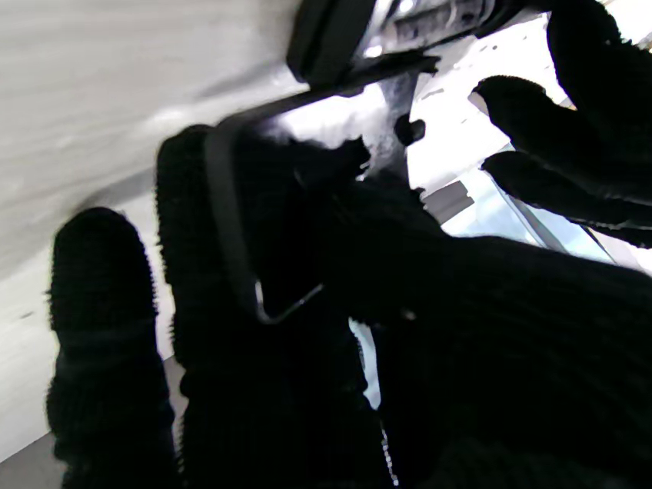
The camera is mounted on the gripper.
Please determine how far apart pixel (329,71) and pixel (517,178) are. I need it in cm. Number only. 12.7
Please compare pixel (559,231) and pixel (538,187) and say which is nearer to the camera. pixel (538,187)
is pixel (420,23) closer than 9.4 cm to the camera Yes
For the log: distance between pixel (420,23) and pixel (559,231)? I need it in cm. Number only. 94.5
closer one? pixel (517,178) / pixel (329,71) pixel (329,71)
In this picture, how far from the camera is pixel (85,160)? I need it in cm. Number only. 7.2
Please estimate how far pixel (538,187) lies from pixel (85,160). I need it in cm. Number only. 15.6
Pixel (98,369) — depth? I need it in cm. Number only. 8.3
